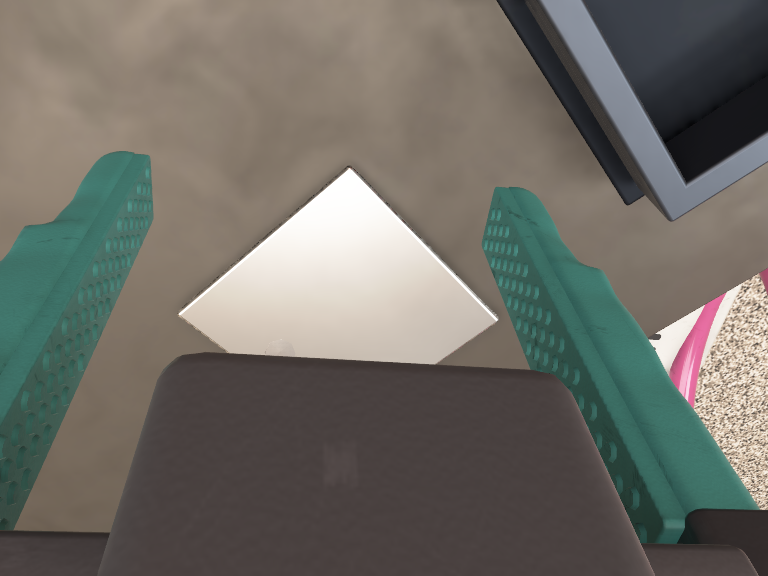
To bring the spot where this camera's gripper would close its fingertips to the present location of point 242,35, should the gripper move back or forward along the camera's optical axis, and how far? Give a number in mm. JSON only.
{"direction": "forward", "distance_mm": 137}

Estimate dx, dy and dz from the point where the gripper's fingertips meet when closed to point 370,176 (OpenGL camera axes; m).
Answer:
(0.007, 0.035, -0.178)

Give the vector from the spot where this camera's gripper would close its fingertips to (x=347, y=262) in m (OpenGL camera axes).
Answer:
(-0.005, -0.007, -0.199)

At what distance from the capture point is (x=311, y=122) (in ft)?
1.07

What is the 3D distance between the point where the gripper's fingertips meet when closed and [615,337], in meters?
0.08

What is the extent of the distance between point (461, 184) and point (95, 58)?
7.13 inches

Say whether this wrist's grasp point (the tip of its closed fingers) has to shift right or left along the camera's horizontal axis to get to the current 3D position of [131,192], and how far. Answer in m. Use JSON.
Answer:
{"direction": "left", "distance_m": 0.038}

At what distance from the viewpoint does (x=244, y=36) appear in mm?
304

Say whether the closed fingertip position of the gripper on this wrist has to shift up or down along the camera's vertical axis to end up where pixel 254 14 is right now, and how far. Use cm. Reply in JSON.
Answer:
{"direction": "up", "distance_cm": 9.9}

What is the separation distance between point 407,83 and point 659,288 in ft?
0.63

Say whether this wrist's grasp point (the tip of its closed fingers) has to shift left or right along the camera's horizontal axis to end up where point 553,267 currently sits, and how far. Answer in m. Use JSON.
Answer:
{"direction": "right", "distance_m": 0.048}

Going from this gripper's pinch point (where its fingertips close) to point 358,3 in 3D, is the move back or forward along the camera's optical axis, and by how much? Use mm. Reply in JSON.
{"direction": "forward", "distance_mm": 133}

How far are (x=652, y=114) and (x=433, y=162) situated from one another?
0.11 m

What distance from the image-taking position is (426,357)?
0.41 m

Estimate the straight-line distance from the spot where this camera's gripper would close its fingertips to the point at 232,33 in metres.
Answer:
0.17

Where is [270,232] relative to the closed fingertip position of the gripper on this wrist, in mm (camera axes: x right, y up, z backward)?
(-44, 8, -188)

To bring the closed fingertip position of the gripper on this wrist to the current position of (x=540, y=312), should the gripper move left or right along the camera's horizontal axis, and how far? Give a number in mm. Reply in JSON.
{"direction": "right", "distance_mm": 44}

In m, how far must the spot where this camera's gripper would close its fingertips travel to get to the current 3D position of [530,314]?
0.06

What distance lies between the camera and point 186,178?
0.34 m

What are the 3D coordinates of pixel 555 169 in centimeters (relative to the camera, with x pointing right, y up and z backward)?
(8.8, 6.1, -35.1)
